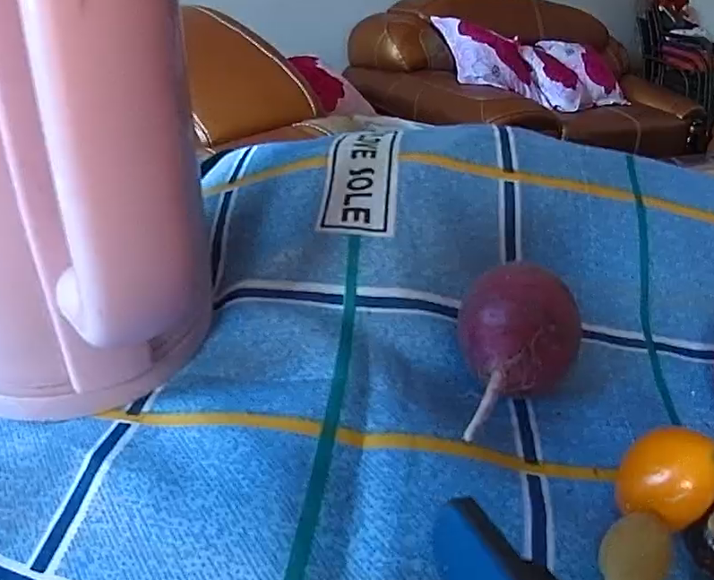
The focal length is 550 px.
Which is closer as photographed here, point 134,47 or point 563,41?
point 134,47

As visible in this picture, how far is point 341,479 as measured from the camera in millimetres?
174

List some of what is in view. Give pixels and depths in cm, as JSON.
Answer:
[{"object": "smooth pink plastic kettle", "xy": [14, 94], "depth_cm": 12.1}]

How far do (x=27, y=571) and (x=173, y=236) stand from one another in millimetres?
115

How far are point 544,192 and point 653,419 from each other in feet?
0.406

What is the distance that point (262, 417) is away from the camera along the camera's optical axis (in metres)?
0.191

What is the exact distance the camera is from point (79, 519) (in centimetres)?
15.0

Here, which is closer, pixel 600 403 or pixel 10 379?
pixel 10 379

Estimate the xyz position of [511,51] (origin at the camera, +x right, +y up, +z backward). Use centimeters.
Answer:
(74.9, 105.3, -224.1)

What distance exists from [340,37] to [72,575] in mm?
2639

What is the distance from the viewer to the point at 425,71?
2269 mm

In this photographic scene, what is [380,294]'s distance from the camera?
0.249 m

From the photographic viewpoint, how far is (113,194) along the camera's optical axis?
102mm

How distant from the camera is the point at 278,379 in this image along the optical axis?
21.1 centimetres

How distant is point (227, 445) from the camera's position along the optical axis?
7.10 inches

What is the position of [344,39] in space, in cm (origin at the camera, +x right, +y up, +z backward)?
(0.2, 119.0, -244.7)

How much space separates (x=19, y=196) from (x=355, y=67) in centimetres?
253.4

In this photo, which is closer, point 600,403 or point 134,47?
point 134,47
